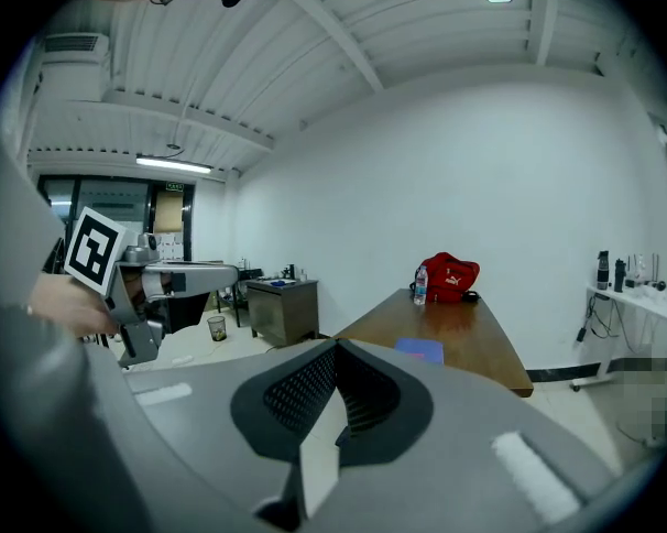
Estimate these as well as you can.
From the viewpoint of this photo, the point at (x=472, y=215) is 91 cm away.
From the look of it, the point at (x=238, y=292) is 249 cm from the camera.
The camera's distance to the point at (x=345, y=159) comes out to 149 cm.
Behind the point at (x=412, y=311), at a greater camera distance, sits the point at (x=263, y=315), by 96 cm.
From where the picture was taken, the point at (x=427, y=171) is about 106 cm away.
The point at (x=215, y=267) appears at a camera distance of 16 cm.
